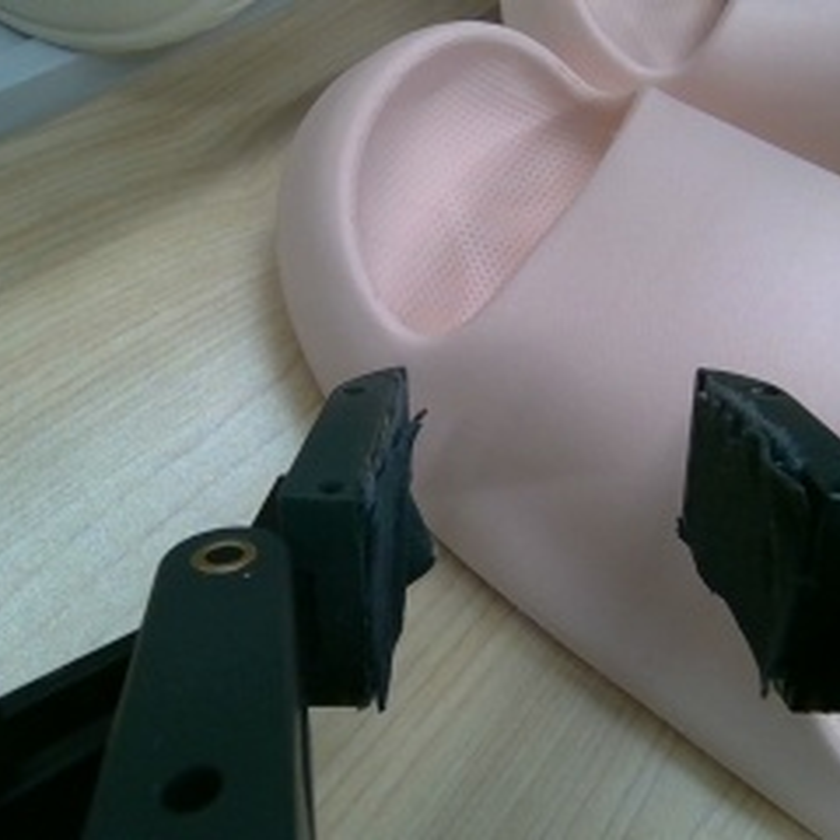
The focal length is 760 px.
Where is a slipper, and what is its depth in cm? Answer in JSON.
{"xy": [554, 243], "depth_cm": 14.0}
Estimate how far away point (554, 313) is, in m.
0.135
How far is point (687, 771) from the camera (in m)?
0.165
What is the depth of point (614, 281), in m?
0.135
